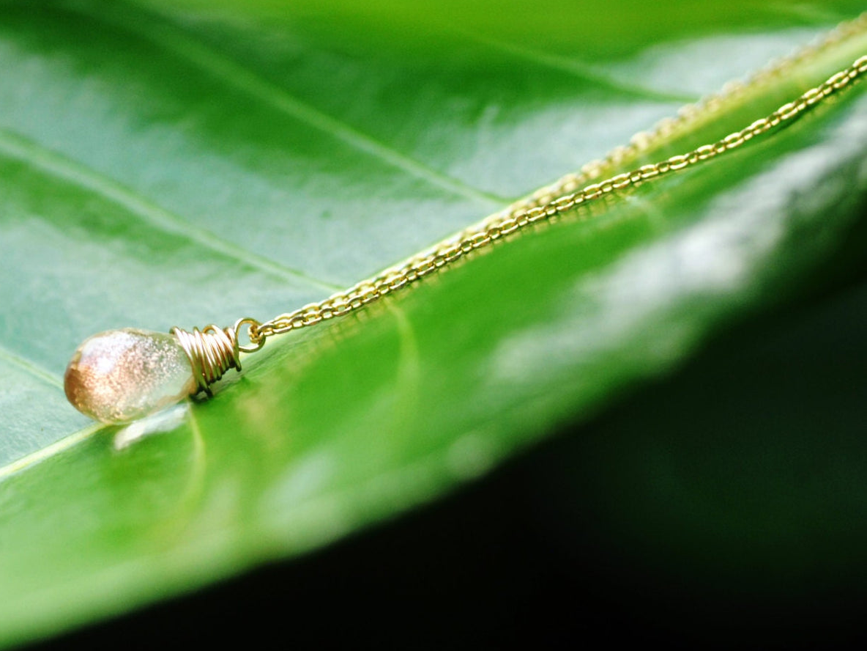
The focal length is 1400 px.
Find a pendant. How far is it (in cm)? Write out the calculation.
Pixel: (151, 369)
Opposite edges: (66, 391), (263, 340)
Apparent size = sqrt((263 - 66)^2 + (391 - 340)^2) = 203 px
Physical size: about 1.5 cm
Distance = focal length * physical size / apparent size = 1400 * 1.5 / 203 = 10.3 cm
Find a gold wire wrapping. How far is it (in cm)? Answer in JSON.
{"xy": [215, 350], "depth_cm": 10.4}
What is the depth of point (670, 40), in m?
0.13
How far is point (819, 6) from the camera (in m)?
0.13
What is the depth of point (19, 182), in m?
0.12
